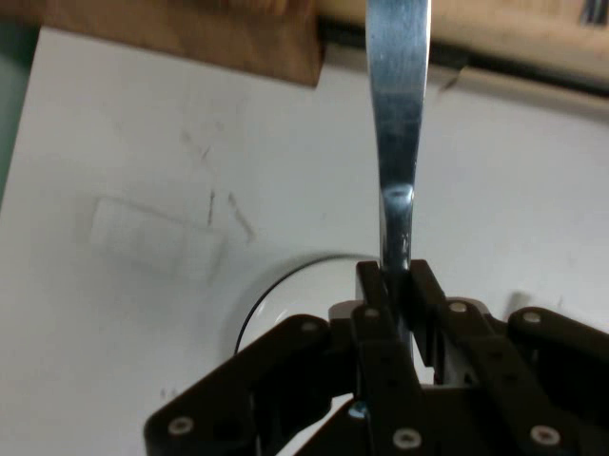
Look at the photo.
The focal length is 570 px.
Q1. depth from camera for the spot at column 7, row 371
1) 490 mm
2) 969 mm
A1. 1

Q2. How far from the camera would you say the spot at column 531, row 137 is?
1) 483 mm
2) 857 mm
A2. 1

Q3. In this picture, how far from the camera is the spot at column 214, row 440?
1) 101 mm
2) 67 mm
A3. 1

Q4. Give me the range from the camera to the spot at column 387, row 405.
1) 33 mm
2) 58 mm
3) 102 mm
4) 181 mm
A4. 3

